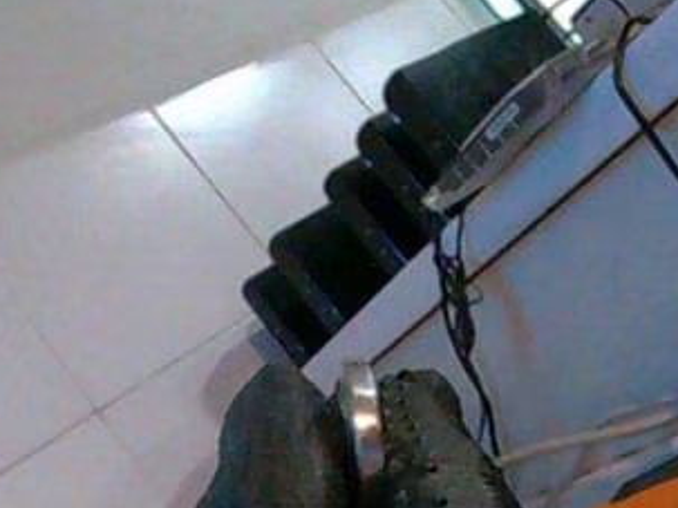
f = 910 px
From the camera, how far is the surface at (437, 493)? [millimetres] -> 70mm
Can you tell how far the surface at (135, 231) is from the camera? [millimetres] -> 960mm
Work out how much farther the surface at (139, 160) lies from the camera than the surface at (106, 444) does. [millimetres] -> 160mm
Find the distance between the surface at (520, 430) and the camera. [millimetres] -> 666mm
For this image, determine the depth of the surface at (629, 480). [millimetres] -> 586mm
